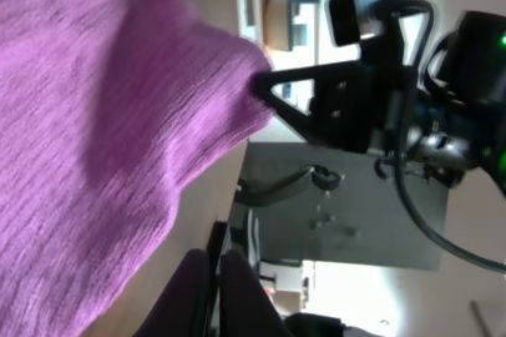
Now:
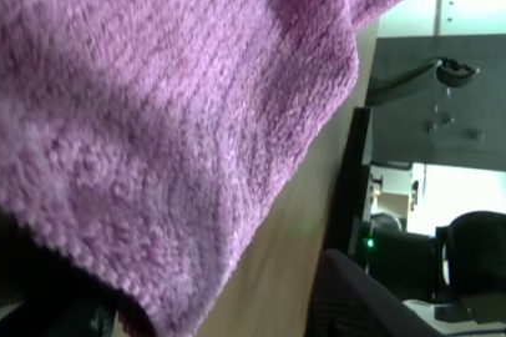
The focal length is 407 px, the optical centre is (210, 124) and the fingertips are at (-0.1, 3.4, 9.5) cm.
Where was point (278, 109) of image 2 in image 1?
[99, 256]
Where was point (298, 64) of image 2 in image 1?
[124, 217]
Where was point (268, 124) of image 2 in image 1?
[88, 268]
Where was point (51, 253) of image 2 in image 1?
out of view
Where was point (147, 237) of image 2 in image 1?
out of view
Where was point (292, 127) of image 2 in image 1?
[109, 271]
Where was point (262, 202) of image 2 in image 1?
out of view
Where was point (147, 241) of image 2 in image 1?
out of view
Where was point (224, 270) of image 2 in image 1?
out of view
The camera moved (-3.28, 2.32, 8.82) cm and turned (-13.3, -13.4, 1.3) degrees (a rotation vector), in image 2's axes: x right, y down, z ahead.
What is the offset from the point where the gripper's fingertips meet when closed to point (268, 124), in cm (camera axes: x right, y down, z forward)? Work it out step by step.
Same point in image 1: (88, 268)
Lens distortion: small
With the camera's turn undone = (88, 268) rotated by (13.3, 13.4, -1.3) degrees = (192, 166)
Disparity in x = 192 − 268 = -76 px
Pixels from centre = 192 − 210 = -18 px
Depth = (focal length × move right − pixels from centre × move ahead) ÷ disparity = (407 × (-3.28) − (-18) × 8.82) ÷ (-76) = (-1334.96 − (-158.76)) ÷ (-76) = -1176.2 ÷ (-76) = 15.5 cm
Right of the camera = (x − centre x) × depth ÷ focal length = (268 − 210) × 15.5 ÷ 407 = 2.2 cm
Down from the camera = (y − centre y) × depth ÷ focal length = (124 − 124) × 15.5 ÷ 407 = 0.0 cm
From the fingertips = (right, down, depth) − fingertips = (2.2, 0.0, 15.5) − (-0.1, 3.4, 9.5) = (2.3, -3.4, 6.0) cm
Between the fingers? no
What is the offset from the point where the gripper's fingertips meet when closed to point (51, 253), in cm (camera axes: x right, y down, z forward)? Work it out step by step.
Same point in image 1: out of view, so can't triangulate
Estimated depth ≈ 8.4 cm
Right of the camera = (x − centre x) × depth ÷ focal length = (51 − 210) × 8.4 ÷ 407 = -3.3 cm
Down from the camera = (y − centre y) × depth ÷ focal length = (253 − 124) × 8.4 ÷ 407 = 2.7 cm
From the fingertips = (right, down, depth) − fingertips = (-3.3, 2.7, 8.4) − (-0.1, 3.4, 9.5) = (-3.2, -0.7, -1.1) cm
Between the fingers? maybe
